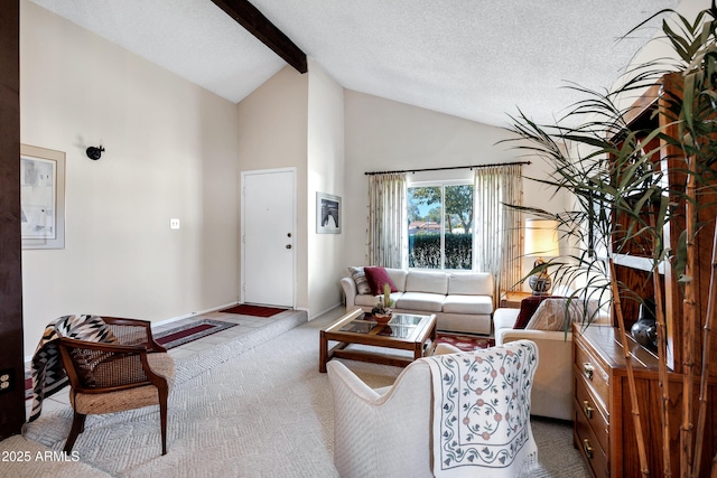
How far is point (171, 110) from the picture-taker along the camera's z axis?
4.10 meters

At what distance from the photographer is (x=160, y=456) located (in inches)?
73.0

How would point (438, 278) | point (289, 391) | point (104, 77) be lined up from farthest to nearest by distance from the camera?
point (438, 278), point (104, 77), point (289, 391)

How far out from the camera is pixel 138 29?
11.2ft

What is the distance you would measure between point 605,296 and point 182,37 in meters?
5.16

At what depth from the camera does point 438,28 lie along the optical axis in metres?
2.72

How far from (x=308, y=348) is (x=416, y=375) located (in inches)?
102

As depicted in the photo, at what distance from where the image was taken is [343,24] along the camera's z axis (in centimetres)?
330

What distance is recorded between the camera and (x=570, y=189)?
45.8 inches

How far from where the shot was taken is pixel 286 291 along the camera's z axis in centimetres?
479

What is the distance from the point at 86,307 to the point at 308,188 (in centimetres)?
276

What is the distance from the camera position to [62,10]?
2992 mm

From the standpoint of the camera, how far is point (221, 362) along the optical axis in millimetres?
3160

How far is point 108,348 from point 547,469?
2.42m

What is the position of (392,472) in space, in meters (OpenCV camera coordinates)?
(0.13, 0.89, 1.26)

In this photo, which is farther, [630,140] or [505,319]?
[505,319]

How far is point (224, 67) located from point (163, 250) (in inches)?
97.6

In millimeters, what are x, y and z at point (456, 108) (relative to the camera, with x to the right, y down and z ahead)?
(1340, -1792, 4559)

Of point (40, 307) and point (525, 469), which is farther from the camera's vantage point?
point (40, 307)

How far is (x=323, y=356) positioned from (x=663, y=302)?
93.3 inches

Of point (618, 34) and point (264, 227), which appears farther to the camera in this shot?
point (264, 227)

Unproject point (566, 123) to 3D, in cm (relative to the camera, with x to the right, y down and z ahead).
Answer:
(235, -131, 378)

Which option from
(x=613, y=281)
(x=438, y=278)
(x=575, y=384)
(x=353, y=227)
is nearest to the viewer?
(x=613, y=281)
